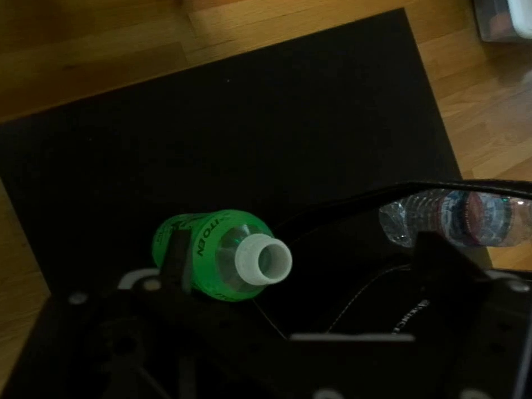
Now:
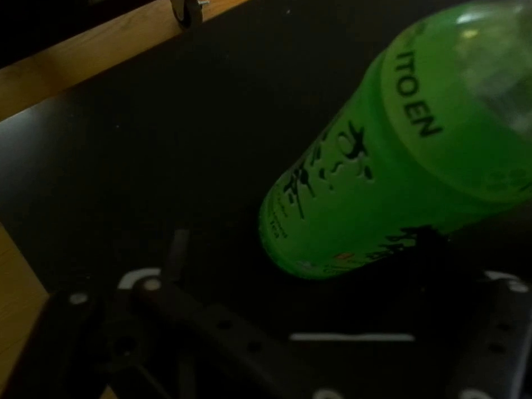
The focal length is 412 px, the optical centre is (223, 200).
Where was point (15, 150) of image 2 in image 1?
[22, 140]
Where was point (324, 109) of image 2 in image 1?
[229, 157]
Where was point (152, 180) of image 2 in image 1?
[105, 180]
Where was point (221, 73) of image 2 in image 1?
[169, 116]
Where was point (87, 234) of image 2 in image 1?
[57, 205]
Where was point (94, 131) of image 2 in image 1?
[76, 138]
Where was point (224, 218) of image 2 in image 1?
[144, 214]
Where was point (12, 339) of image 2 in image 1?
out of view
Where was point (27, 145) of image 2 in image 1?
[30, 138]
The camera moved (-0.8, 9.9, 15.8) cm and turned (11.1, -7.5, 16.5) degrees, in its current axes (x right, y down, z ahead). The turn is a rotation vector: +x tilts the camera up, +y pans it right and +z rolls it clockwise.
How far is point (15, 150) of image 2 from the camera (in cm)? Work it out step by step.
Same point in image 1: (22, 140)
Lens distortion: small
Without the rotation = (22, 140) rotated by (-11.1, 7.5, -16.5) degrees = (87, 269)
Disparity in y = 269 - 150 = 119 px
Pixels from centre = 269 - 200 = 69 px
Depth = (focal length · move down - pixels from centre · move ahead) / disparity = (412 · 9.9 - 69 · 15.8) / 119 = (4078.8 - 1090.2) / 119 = 2988.6 / 119 = 25.1 cm
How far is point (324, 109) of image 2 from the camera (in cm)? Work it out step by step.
Same point in image 1: (229, 157)
Lens distortion: small
Without the rotation = (229, 157) rotated by (-11.1, 7.5, -16.5) degrees = (282, 228)
Disparity in y = 228 - 109 = 119 px
Pixels from centre = 228 - 200 = 28 px
Depth = (focal length · move down - pixels from centre · move ahead) / disparity = (412 · 9.9 - 28 · 15.8) / 119 = (4078.8 - 442.4) / 119 = 3636.4 / 119 = 30.6 cm
